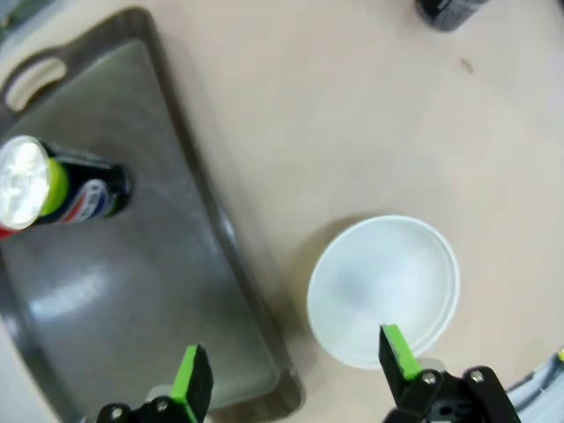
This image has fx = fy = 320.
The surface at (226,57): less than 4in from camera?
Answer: No
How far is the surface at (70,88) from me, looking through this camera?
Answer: 8.8in
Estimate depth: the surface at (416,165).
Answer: 10.3in
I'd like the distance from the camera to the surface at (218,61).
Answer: 9.3in
